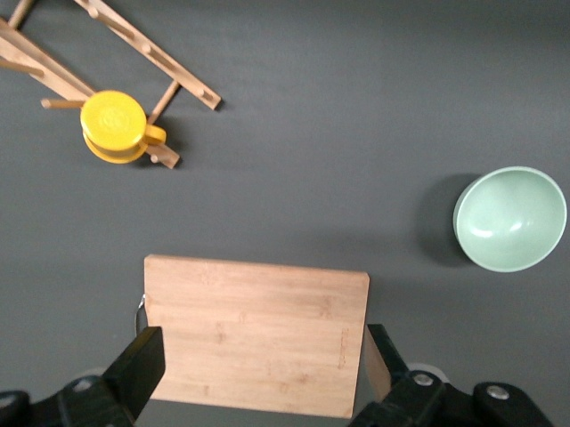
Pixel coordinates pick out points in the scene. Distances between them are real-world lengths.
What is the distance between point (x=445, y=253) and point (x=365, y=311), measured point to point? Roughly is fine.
14 cm
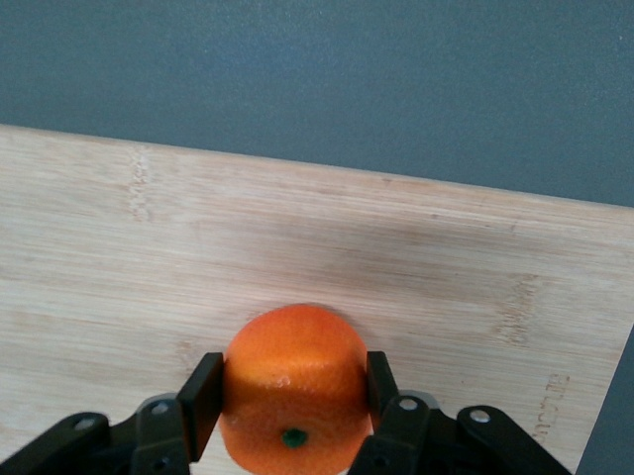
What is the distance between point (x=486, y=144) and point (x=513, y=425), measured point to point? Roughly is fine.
12 cm
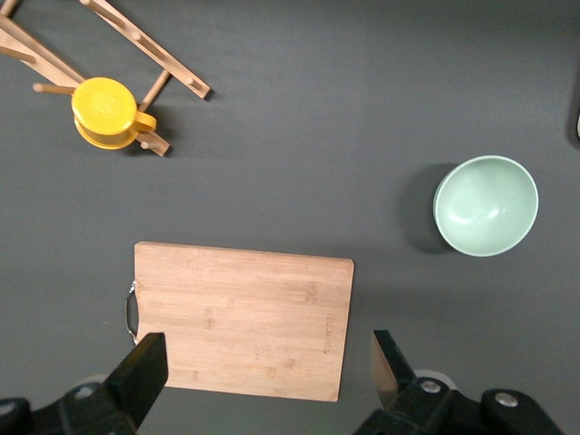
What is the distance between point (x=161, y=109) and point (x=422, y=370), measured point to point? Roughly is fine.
57 cm
